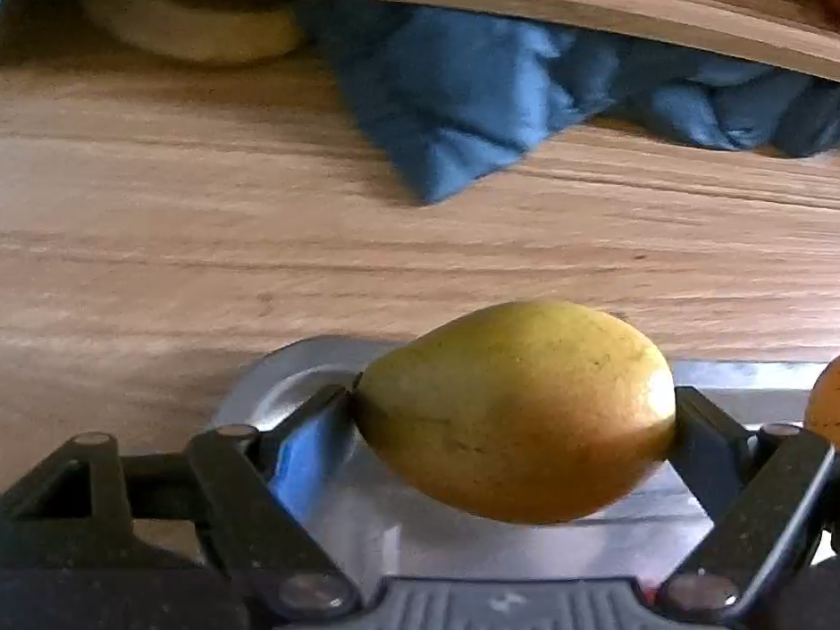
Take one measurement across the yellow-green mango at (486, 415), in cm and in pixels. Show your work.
Physical span: about 6.1 cm
Opposite edges: (358, 423), (675, 405)
Span in pixels = sqrt((675 - 358)^2 + (423 - 405)^2) = 318 px
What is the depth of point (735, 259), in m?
0.259
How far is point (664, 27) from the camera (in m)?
0.229
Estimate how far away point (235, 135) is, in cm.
23.1
